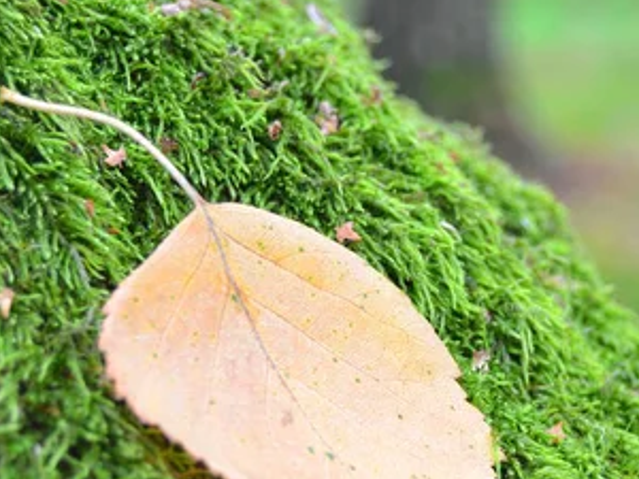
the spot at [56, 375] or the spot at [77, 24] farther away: The spot at [77, 24]
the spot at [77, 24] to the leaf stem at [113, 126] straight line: 0.016 metres
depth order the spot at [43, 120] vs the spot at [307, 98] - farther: The spot at [307, 98]
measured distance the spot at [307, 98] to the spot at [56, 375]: 0.052 metres
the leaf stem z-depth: 0.149 metres
